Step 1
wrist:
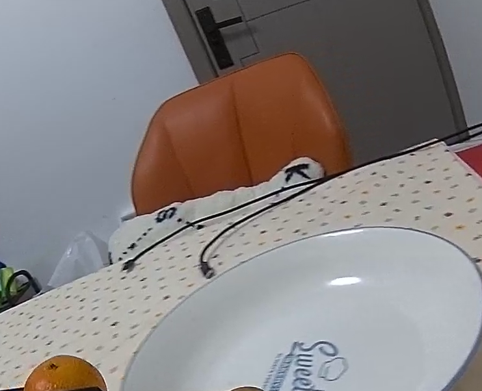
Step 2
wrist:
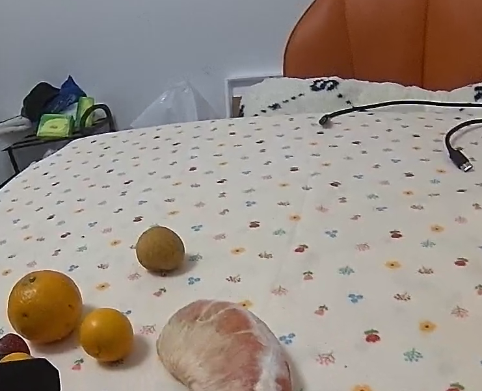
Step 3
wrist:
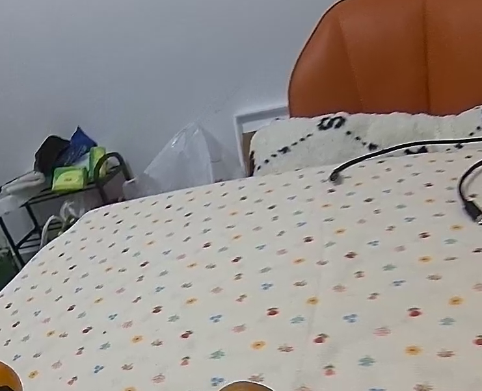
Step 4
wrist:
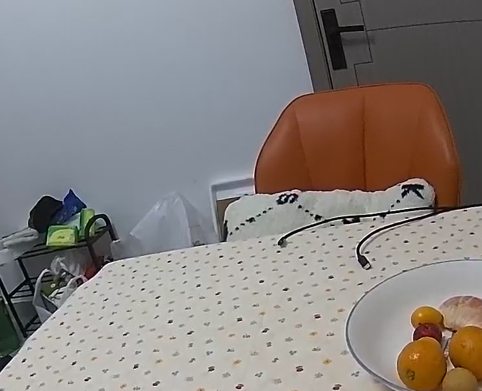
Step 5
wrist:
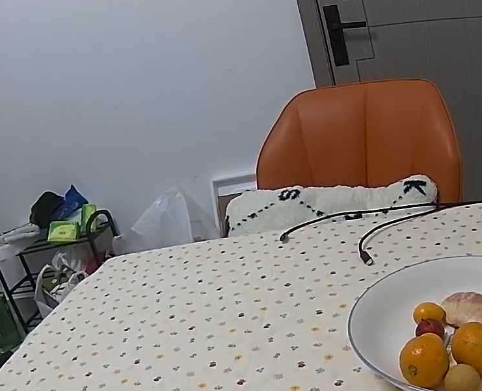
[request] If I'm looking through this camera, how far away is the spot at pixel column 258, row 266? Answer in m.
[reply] About 0.64 metres.
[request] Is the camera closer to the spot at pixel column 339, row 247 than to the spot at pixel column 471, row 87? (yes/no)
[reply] Yes.
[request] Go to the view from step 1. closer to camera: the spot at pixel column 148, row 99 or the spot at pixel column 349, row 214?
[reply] The spot at pixel column 349, row 214.
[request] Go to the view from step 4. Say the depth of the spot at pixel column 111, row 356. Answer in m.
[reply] About 0.51 metres.
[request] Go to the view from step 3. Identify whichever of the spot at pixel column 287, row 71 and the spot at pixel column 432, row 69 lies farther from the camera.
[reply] The spot at pixel column 287, row 71.
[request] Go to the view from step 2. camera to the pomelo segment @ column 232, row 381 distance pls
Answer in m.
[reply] About 0.16 metres.
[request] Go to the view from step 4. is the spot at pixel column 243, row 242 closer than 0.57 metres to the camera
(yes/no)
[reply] No.
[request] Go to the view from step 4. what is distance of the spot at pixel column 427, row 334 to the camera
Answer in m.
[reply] About 0.38 metres.
